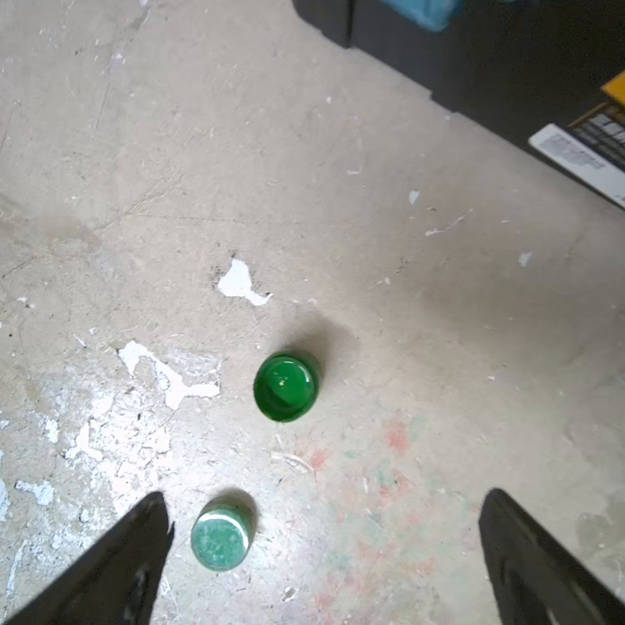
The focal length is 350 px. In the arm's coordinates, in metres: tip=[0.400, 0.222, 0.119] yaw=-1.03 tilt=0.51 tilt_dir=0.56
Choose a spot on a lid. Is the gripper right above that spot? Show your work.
Lid: pixel (220, 540)
Spot straight below the gripper: (326, 415)
Gap right in the picture ≈ -0.058 m
Gap up in the picture ≈ -0.062 m
Picture right, in the arm's axes = (cos(yaw), sin(yaw)) = (cos(-1.03), sin(-1.03)) = (0.515, -0.857)
Picture up, in the arm's axes = (-sin(yaw), cos(yaw)) = (0.857, 0.515)
Move = gap right · picture right + gap up · picture up = -0.058 · (0.515, -0.857) + (-0.062) · (0.857, 0.515) = (-0.083, 0.018) m
Goal = tip + move = (0.400, 0.222) + (-0.083, 0.018) = (0.317, 0.240) m
Length of the move = √((-0.083)² + 0.018²) = 0.085 m
Lined up (within 0.02 m)? 0.085 ≥ 0.02, so no
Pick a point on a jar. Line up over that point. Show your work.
Jar: pixel (287, 387)
Spot straight below the gripper: (326, 415)
Gap right in the picture ≈ -0.020 m
Gap up in the picture ≈ 0.019 m
Picture right, in the arm's axes = (cos(yaw), sin(yaw)) = (cos(-1.03), sin(-1.03)) = (0.515, -0.857)
Picture up, in the arm's axes = (-sin(yaw), cos(yaw)) = (0.857, 0.515)
Move = gap right · picture right + gap up · picture up = -0.020 · (0.515, -0.857) + 0.019 · (0.857, 0.515) = (0.006, 0.027) m
Goal = tip + move = (0.400, 0.222) + (0.006, 0.027) = (0.406, 0.249) m
Length of the move = √(0.006² + 0.027²) = 0.028 m
Lined up to begin with (within 0.02 m)? 0.028 ≥ 0.02, so no
